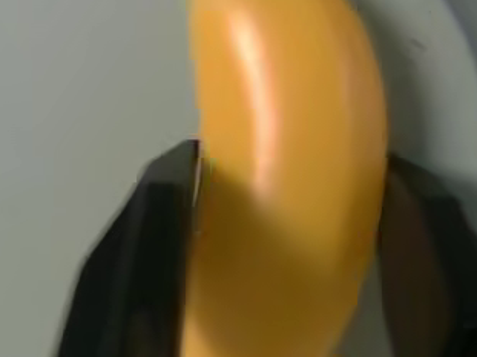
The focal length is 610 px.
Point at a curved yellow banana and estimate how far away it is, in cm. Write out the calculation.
Pixel: (290, 98)
Edge pixels: (201, 144), (385, 134)
Apparent span = sqrt((385 - 201)**2 + (144 - 134)**2) = 184 px
Physical span ~ 3.4 cm
Depth = focal length * physical span / apparent span = 610 * 3.4 / 184 = 11.3 cm
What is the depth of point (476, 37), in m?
0.130
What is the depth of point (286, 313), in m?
0.115
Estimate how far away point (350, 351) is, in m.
0.137
